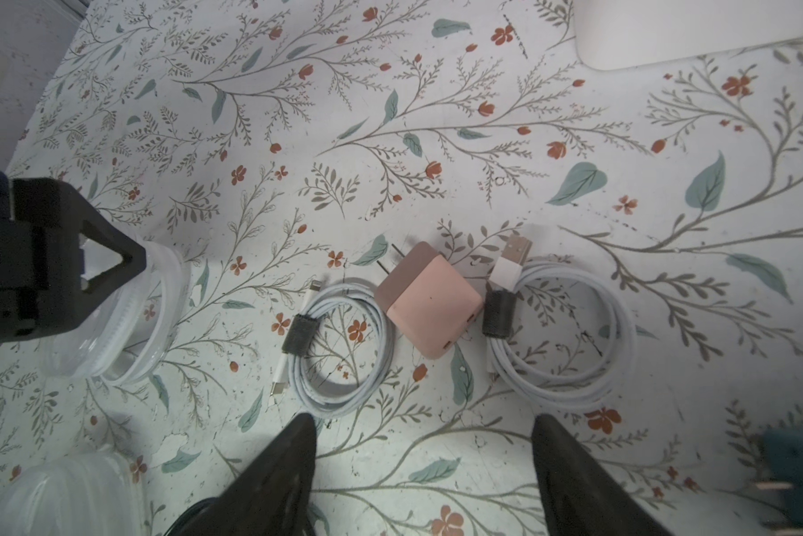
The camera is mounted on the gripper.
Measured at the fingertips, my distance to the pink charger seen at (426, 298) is 7.1 centimeters.
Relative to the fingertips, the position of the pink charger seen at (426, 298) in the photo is higher.
